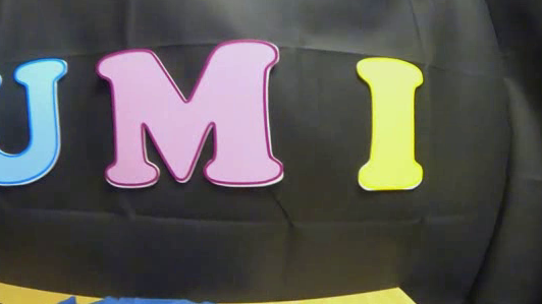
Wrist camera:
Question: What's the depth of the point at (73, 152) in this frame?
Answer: 0.557 meters.

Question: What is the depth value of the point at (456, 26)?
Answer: 0.718 meters.

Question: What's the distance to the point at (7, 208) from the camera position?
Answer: 0.542 meters.

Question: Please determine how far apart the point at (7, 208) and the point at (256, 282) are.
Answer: 0.599 meters.

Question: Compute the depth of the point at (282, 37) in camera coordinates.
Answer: 0.617 meters.

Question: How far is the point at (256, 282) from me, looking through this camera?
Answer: 0.661 meters.

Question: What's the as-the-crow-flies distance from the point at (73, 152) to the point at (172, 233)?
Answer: 0.276 meters.

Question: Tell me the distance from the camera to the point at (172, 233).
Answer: 0.614 meters.

